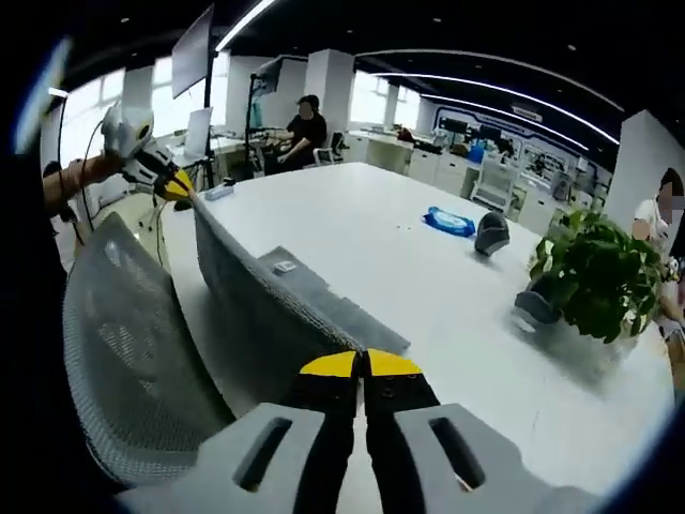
How far is the surface at [323, 147] from me, looking through this camera?
(a) 1.196 m (b) 2.319 m
b
Depth reading at the surface at [548, 281]?
(a) 0.799 m (b) 0.386 m (c) 0.556 m
b
I'd like the distance from the camera to the surface at [212, 319].
(a) 0.538 m (b) 0.311 m
b
Distance from camera to the surface at [362, 71] minus distance to the surface at [280, 270]: what is it?
(a) 4.021 m (b) 2.802 m (c) 5.770 m
a
Tell me how far into the scene the surface at [176, 338] sits, measured from the camera.
(a) 0.423 m (b) 0.699 m (c) 0.255 m
c
